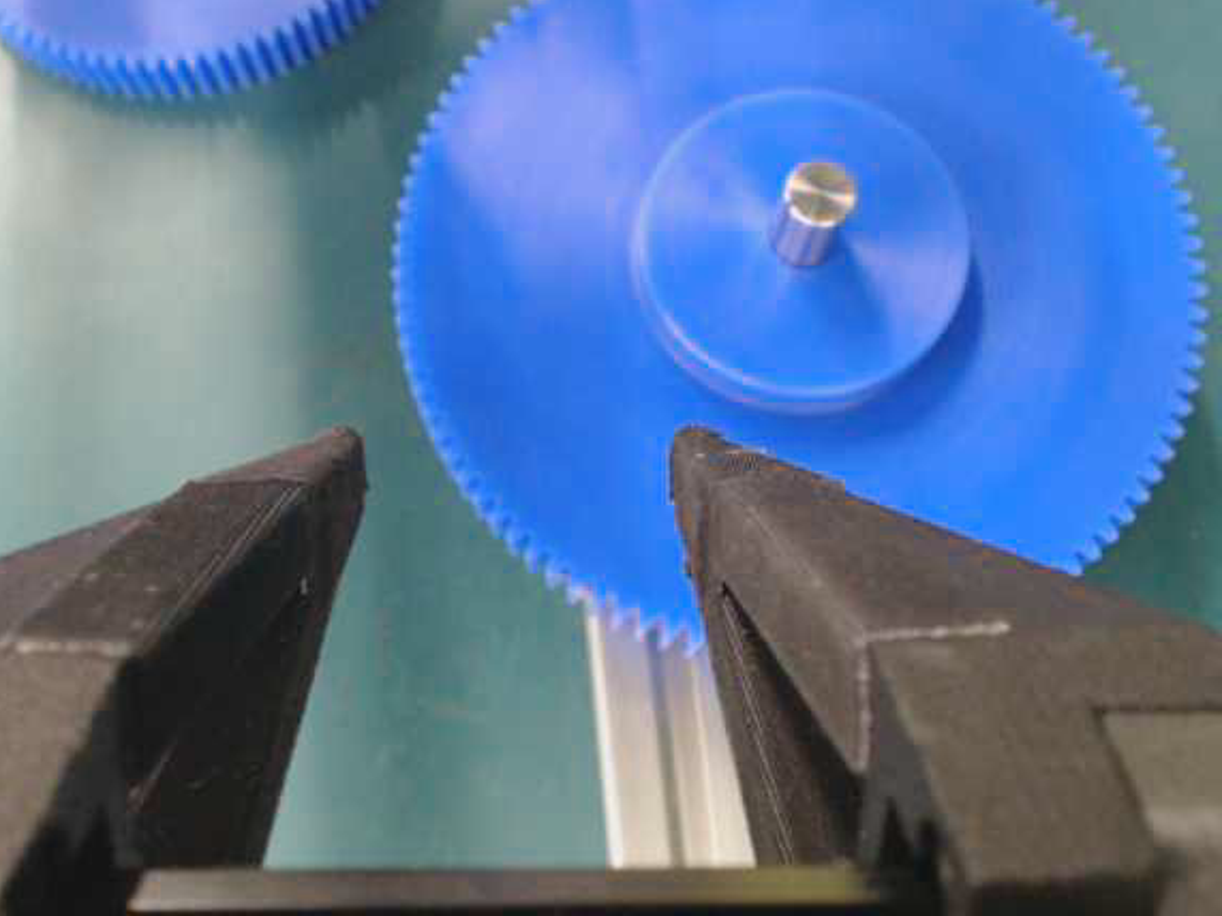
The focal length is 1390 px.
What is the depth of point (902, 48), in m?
0.276
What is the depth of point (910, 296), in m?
0.251
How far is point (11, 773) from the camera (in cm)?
7.7
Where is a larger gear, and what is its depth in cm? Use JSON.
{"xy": [987, 364], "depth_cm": 25.7}
